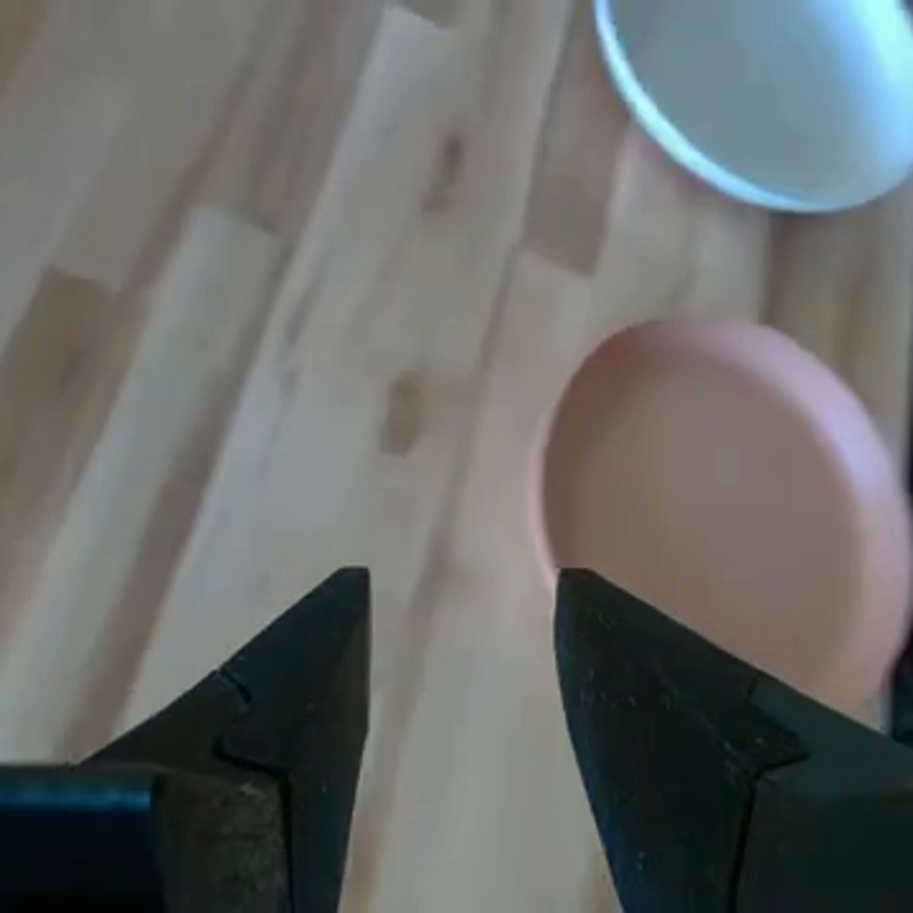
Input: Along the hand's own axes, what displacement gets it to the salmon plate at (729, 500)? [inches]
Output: right: 5.5, down: 3.5 and forward: 9.9
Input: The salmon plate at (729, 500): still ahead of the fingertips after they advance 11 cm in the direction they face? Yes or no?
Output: yes
